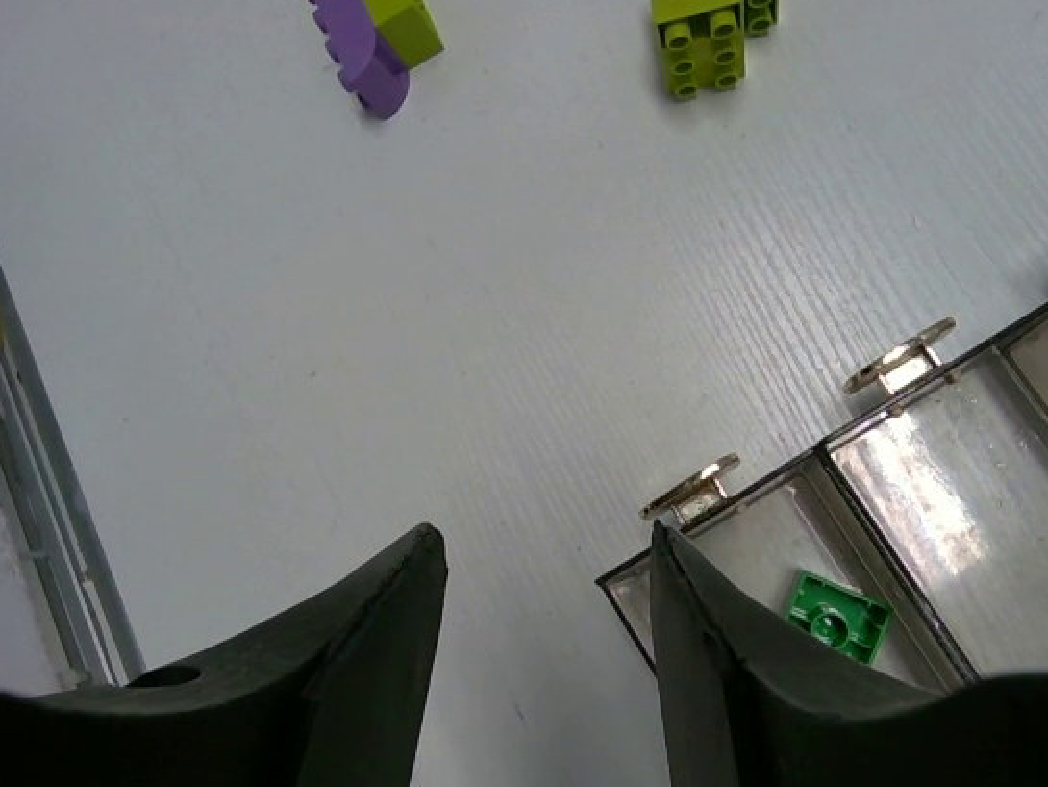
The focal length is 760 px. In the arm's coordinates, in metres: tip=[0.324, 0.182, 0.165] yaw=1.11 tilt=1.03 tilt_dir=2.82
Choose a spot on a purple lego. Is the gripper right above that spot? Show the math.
Purple lego: at (356, 33)
Where the gripper would land: (642, 549)
Offset right in the image ~ -0.114 m
Offset up in the image ~ 0.210 m
Image right, in the arm's axes = (cos(yaw), sin(yaw)) = (cos(1.11), sin(1.11)) = (0.445, 0.896)
Image up, in the arm's axes = (-sin(yaw), cos(yaw)) = (-0.896, 0.445)
Move = offset right * image right + offset up * image up = -0.114 * (0.445, 0.896) + 0.210 * (-0.896, 0.445) = (-0.239, -0.009) m
Target = tip + move = (0.324, 0.182) + (-0.239, -0.009) = (0.085, 0.173) m
Length of the move = sqrt((-0.239)**2 + (-0.009)**2) = 0.239 m
Lined up (within 0.02 m)? 0.239 >= 0.02, so no
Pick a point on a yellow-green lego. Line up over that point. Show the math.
Yellow-green lego: at (712, 29)
Where the gripper would land: (642, 549)
Offset right in the image ~ 0.031 m
Offset up in the image ~ 0.182 m
Image right, in the arm's axes = (cos(yaw), sin(yaw)) = (cos(1.11), sin(1.11)) = (0.445, 0.896)
Image up, in the arm's axes = (-sin(yaw), cos(yaw)) = (-0.896, 0.445)
Move = offset right * image right + offset up * image up = 0.031 * (0.445, 0.896) + 0.182 * (-0.896, 0.445) = (-0.149, 0.109) m
Target = tip + move = (0.324, 0.182) + (-0.149, 0.109) = (0.175, 0.291) m
Length of the move = sqrt((-0.149)**2 + 0.109**2) = 0.185 m
Already lined up (within 0.02 m)? 0.185 >= 0.02, so no
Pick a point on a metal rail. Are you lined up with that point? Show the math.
Metal rail: at (20, 470)
Where the gripper would land: (642, 549)
Offset right in the image ~ -0.314 m
Offset up in the image ~ 0.035 m
Image right, in the arm's axes = (cos(yaw), sin(yaw)) = (cos(1.11), sin(1.11)) = (0.445, 0.896)
Image up, in the arm's axes = (-sin(yaw), cos(yaw)) = (-0.896, 0.445)
Move = offset right * image right + offset up * image up = -0.314 * (0.445, 0.896) + 0.035 * (-0.896, 0.445) = (-0.171, -0.266) m
Target = tip + move = (0.324, 0.182) + (-0.171, -0.266) = (0.153, -0.084) m
Length of the move = sqrt((-0.171)**2 + (-0.266)**2) = 0.316 m
Lined up (within 0.02 m)? 0.316 >= 0.02, so no
